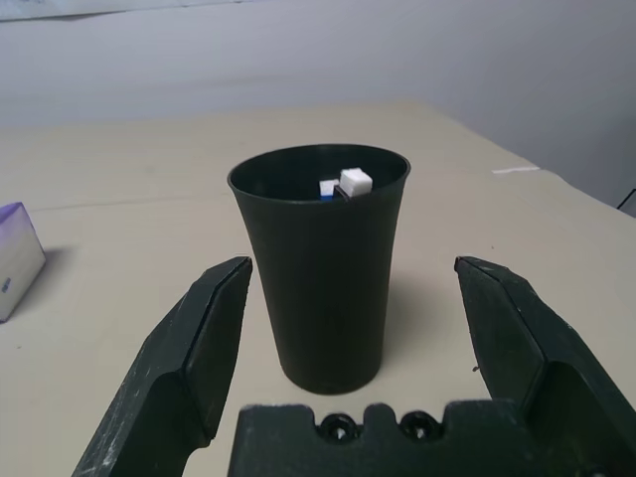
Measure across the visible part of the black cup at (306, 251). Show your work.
Real size ≈ 13.1 cm
Edge pixels: (288, 377), (323, 145)
Size in the image = √((323 - 288)² + (377 - 145)²) = 235 px
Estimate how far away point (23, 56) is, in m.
1.15
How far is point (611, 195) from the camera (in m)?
1.65
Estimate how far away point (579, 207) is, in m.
0.40
